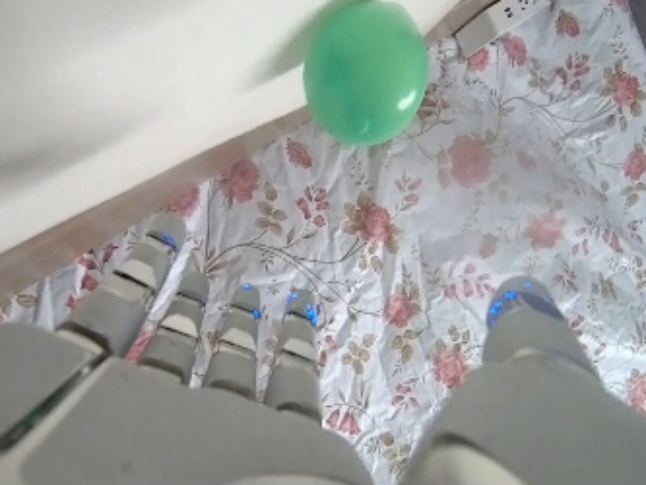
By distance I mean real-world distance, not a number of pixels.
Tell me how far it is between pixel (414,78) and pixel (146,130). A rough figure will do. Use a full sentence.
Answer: Pixel (146,130) lies at a distance from pixel (414,78) of about 0.15 m.
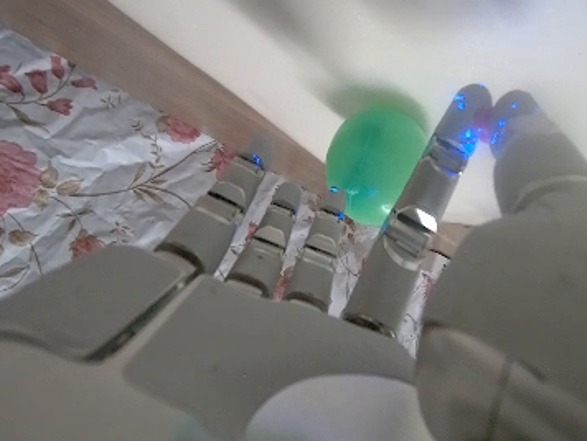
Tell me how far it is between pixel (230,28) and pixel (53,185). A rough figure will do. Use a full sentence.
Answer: Pixel (53,185) lies at a distance from pixel (230,28) of about 0.35 m.
